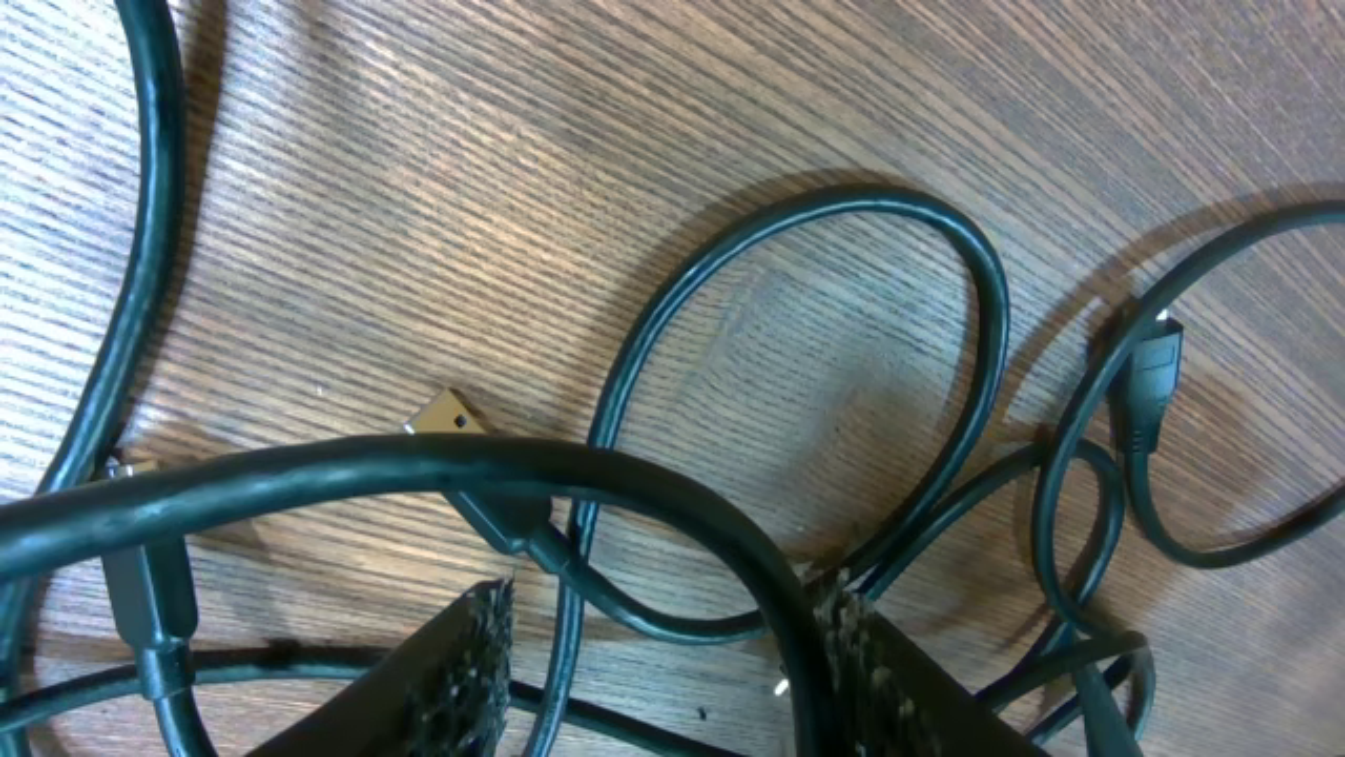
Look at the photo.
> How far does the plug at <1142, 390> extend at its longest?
That's around 3.9cm.
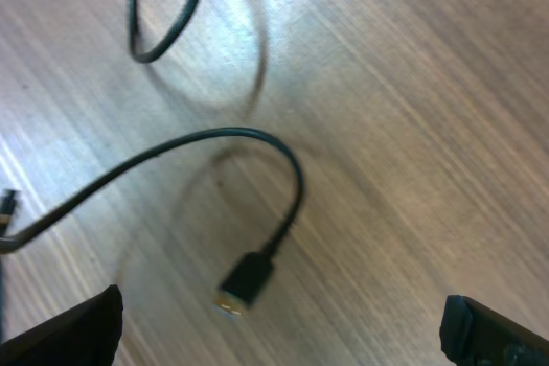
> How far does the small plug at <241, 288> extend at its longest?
That's around 4.4cm.
